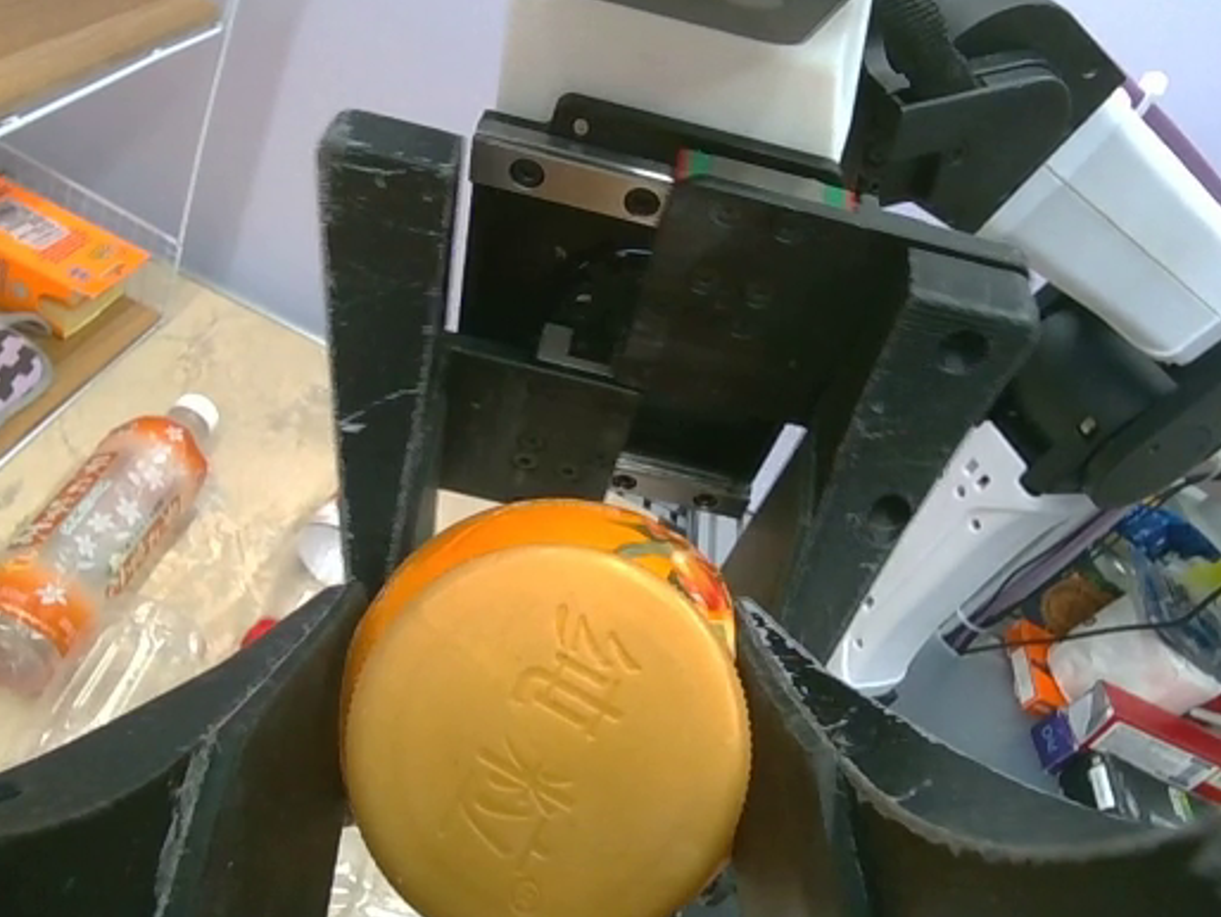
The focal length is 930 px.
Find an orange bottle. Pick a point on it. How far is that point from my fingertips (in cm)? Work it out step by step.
Where the fingertips would meet: at (538, 609), depth ≈ 14.8 cm
Orange bottle: at (29, 614), depth ≈ 45.2 cm
Forward = object depth - fingertip depth = 45.2 - 14.8 = 30.4 cm
Right of the fingertips ≈ -26.8 cm
Down from the fingertips ≈ 5.3 cm
Distance = sqrt(forward^2 + right^2 + down^2) = sqrt(30.4^2 + (-26.8)^2 + 5.3^2) = 40.9 cm
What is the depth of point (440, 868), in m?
0.10
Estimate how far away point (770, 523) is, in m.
0.18
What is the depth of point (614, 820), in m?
0.10
